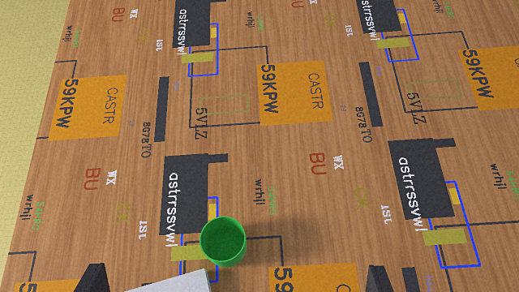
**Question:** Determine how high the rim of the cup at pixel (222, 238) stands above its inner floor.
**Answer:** approximately 34mm

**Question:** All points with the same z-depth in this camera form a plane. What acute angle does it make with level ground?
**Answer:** approximately 28 deg

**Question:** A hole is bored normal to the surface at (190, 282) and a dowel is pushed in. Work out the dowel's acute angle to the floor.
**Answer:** approximately 90 deg

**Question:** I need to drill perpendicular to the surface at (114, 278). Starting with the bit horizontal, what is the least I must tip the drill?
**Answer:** approximately 90 deg

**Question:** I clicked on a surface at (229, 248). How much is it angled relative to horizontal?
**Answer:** approximately 0 deg

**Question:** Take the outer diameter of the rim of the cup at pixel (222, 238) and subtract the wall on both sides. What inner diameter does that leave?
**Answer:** approximately 46mm

